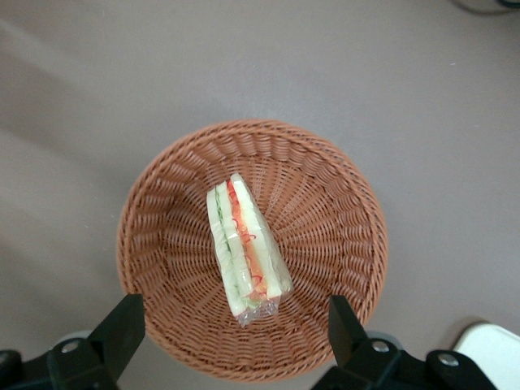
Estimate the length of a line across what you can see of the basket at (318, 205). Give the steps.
Real size ≈ 28.8 cm
Edges: (190, 135), (316, 367)
Size in pixels = sqrt((316 - 190)^2 + (367 - 135)^2) = 264 px
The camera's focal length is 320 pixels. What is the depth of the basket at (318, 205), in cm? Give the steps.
Depth = focal length * real size / size in pixels = 320 * 28.8 / 264 = 34.9 cm
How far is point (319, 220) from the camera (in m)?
0.38
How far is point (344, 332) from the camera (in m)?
0.12
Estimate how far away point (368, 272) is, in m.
0.34
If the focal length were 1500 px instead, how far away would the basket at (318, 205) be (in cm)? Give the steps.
Depth = focal length * real size / size in pixels = 1500 * 28.8 / 264 = 163.6 cm
